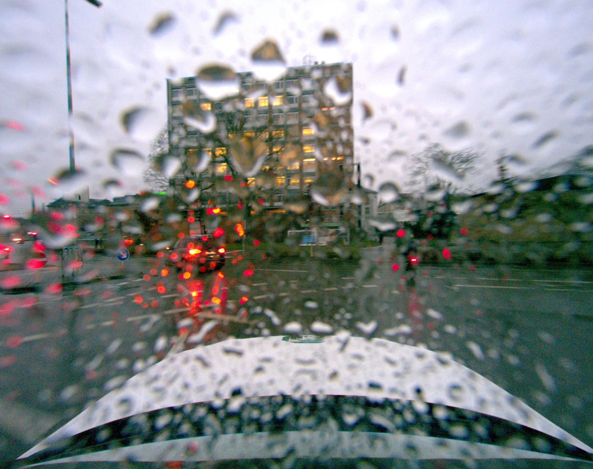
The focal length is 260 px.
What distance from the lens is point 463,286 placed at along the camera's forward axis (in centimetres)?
822

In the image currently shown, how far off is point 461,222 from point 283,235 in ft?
87.6

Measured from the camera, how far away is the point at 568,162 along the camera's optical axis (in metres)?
20.2

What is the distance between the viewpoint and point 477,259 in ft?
51.1

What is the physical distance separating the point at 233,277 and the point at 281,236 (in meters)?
31.6

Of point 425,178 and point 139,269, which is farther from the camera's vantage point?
point 425,178

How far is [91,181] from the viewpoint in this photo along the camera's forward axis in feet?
37.0

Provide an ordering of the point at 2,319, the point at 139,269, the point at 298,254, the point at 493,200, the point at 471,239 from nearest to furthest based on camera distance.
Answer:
the point at 2,319 → the point at 139,269 → the point at 493,200 → the point at 298,254 → the point at 471,239

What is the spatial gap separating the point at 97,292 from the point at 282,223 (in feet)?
96.4

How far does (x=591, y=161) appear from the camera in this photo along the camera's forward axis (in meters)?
18.2

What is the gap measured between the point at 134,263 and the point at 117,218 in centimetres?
213

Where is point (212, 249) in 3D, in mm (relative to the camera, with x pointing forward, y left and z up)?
(12082, 3892, -715)

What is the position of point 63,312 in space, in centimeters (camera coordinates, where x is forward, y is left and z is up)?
(939, 835, -277)

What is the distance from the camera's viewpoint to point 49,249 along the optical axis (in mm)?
9426

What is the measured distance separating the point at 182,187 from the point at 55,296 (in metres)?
20.8

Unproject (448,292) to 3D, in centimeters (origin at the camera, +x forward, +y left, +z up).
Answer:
(707, -420, -159)

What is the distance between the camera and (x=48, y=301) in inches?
365

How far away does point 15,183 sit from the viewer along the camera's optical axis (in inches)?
384

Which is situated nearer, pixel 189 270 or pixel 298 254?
pixel 189 270

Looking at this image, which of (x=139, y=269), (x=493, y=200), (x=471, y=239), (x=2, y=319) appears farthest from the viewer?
(x=471, y=239)

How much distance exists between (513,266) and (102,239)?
840 inches

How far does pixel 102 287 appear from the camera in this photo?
11.4 m

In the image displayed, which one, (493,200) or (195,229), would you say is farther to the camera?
(195,229)
